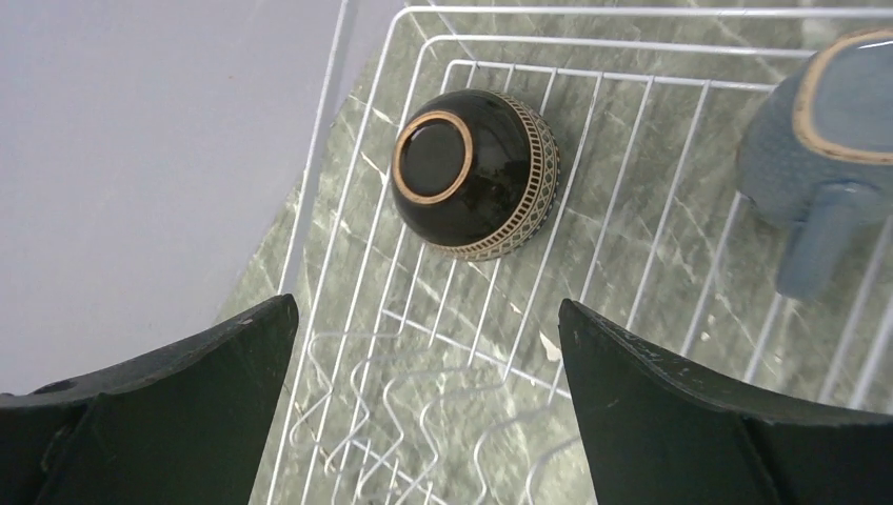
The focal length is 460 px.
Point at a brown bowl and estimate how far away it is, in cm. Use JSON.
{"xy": [474, 174], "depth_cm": 24.7}
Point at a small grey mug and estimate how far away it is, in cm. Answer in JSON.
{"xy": [832, 137], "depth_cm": 14.4}
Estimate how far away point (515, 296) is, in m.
0.32
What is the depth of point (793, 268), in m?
0.18
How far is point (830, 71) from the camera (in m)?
0.14
